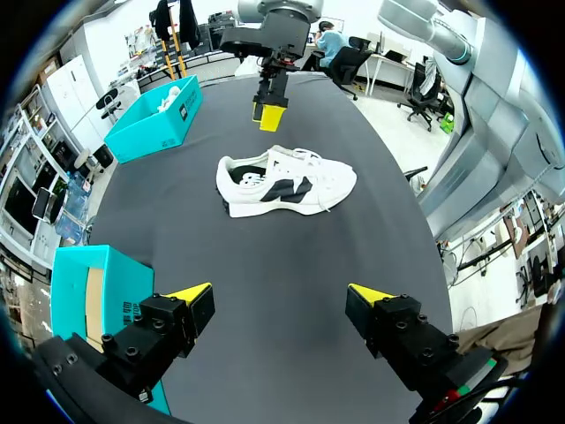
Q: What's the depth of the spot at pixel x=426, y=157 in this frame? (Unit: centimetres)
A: 161.3
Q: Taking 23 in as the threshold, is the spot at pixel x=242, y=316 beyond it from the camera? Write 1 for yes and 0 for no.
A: 0
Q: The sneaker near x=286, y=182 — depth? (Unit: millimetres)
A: 327
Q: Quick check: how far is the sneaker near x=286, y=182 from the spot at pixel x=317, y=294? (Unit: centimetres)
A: 20.7
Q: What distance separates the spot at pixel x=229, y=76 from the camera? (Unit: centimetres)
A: 245.8
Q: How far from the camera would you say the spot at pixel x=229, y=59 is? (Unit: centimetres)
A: 216.8
